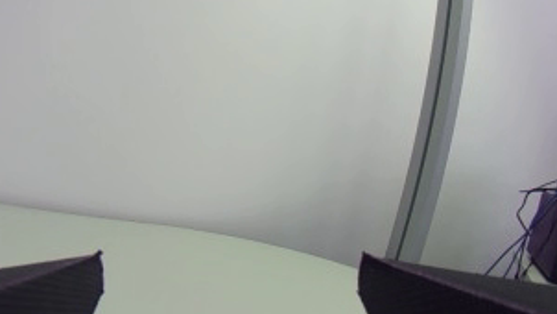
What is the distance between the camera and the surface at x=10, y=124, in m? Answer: Its depth is about 0.660m.
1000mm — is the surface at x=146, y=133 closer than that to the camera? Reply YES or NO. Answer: YES
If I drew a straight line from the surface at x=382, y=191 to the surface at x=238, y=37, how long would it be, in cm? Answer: Close to 49.6cm.
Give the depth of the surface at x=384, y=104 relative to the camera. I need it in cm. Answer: 95.4cm, roughly.
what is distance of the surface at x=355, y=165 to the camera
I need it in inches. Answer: 37.5in.
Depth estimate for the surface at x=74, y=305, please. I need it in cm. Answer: The surface at x=74, y=305 sits about 7.9cm away.
